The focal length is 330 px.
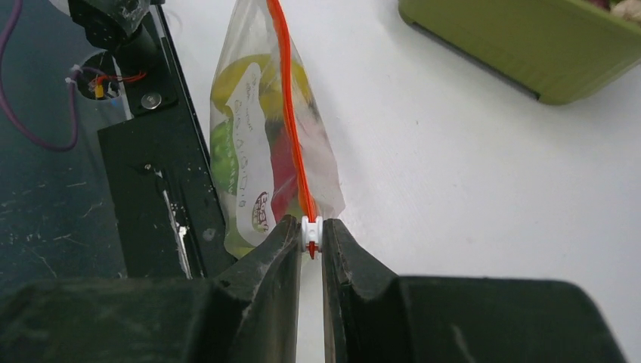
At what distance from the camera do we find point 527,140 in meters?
0.481

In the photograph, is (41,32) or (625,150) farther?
(41,32)

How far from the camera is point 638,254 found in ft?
1.398

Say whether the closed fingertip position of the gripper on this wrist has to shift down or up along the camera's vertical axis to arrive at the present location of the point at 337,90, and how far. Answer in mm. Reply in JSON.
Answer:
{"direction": "up", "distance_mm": 158}

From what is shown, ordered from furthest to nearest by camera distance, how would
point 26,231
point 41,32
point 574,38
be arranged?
point 41,32, point 26,231, point 574,38

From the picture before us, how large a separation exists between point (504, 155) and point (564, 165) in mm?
86

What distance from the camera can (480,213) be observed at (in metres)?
0.443

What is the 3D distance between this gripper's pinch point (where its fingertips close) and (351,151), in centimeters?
33.3

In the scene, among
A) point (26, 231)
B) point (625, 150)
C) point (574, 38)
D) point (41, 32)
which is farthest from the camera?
point (41, 32)

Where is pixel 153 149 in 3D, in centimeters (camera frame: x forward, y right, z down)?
(46.8, -23.7, -4.4)

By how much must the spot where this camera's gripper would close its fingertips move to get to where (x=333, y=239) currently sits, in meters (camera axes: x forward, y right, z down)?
(-0.039, 0.008, 0.002)

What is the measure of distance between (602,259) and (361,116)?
374 mm

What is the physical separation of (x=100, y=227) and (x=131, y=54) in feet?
0.817

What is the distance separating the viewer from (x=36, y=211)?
436 mm

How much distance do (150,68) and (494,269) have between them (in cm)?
57.7

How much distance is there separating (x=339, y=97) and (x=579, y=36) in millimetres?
305

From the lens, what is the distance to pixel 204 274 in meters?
0.412

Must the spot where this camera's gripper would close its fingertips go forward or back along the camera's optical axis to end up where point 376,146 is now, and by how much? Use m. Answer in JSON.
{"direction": "forward", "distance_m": 0.327}

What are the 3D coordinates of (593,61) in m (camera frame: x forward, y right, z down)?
(0.398, 0.340, -0.146)

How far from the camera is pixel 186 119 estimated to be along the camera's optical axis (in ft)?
1.596

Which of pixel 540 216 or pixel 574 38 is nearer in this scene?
pixel 574 38

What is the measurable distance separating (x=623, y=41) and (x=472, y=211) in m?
0.249

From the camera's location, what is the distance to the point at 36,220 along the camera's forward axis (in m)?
0.432

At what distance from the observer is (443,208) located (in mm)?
445

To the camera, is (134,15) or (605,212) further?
(605,212)

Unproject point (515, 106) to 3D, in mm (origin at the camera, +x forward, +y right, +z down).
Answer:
(500, 307, -114)

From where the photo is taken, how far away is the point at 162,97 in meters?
0.492
